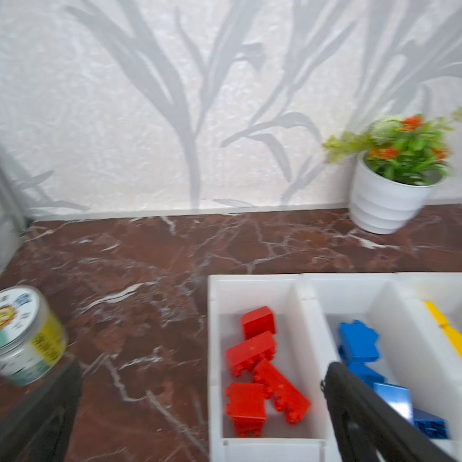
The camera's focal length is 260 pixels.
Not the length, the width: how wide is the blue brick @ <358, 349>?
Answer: It measures about 3.9 cm.
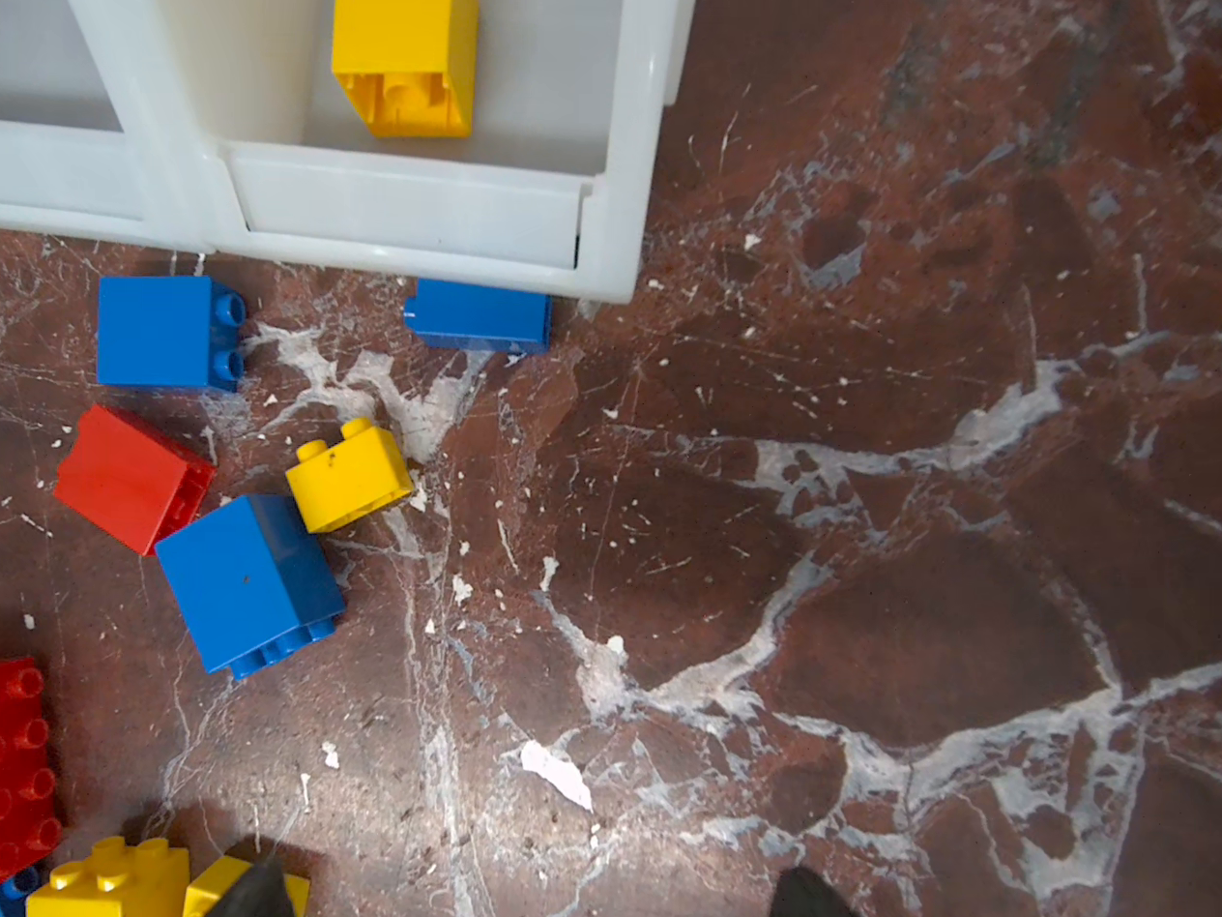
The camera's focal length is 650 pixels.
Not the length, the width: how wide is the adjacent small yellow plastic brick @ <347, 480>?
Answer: It measures about 2.1 cm.
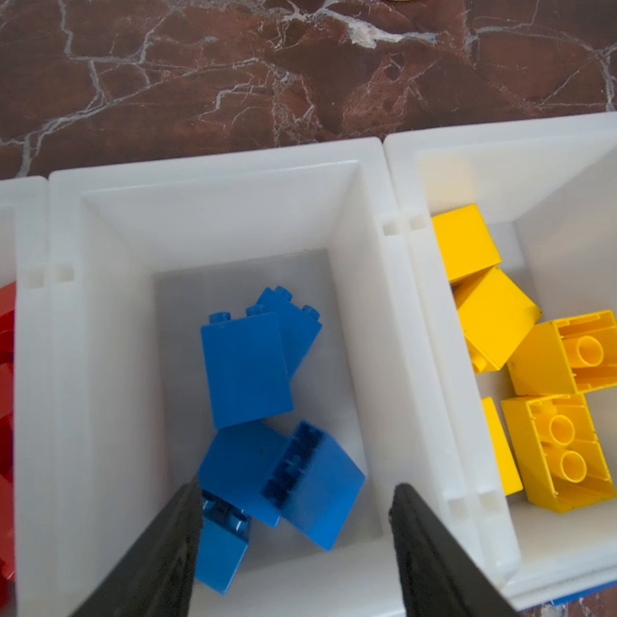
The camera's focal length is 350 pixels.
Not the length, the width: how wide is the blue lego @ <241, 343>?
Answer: It measures about 3.1 cm.
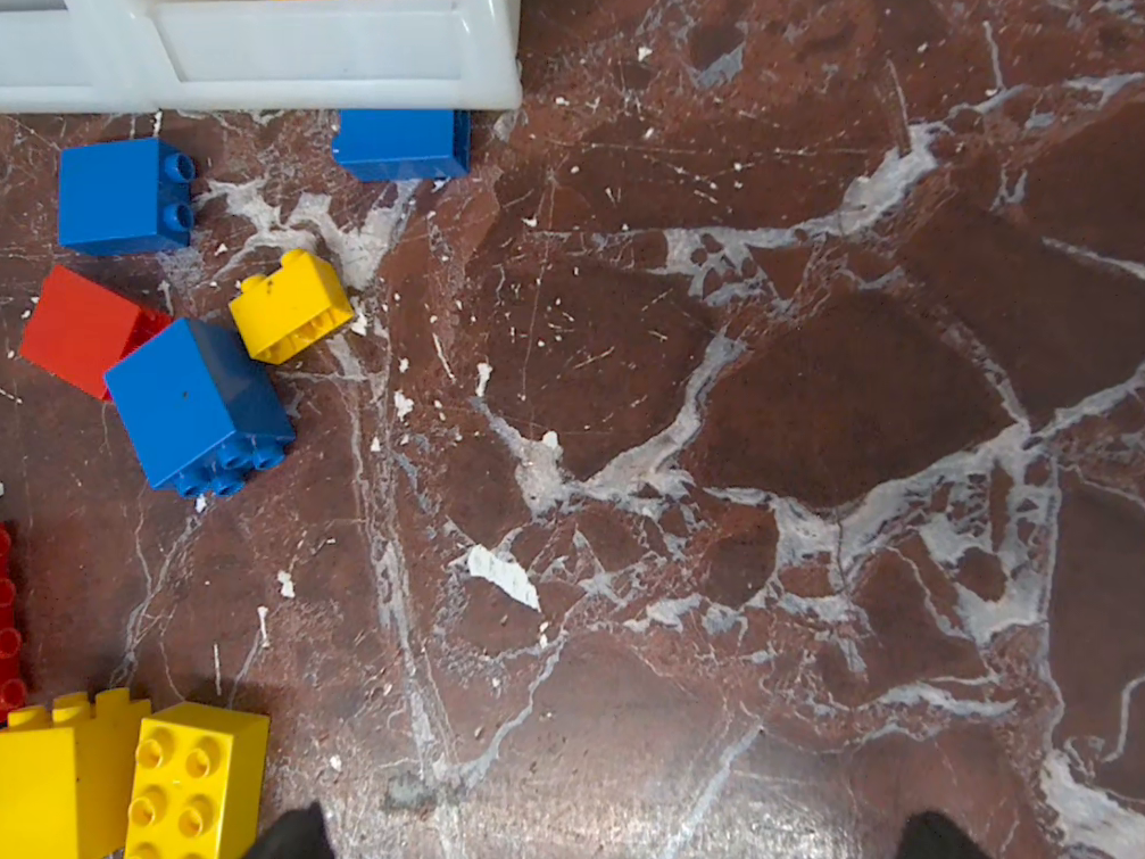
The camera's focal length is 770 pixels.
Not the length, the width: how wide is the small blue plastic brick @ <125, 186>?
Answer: It measures about 4.3 cm.
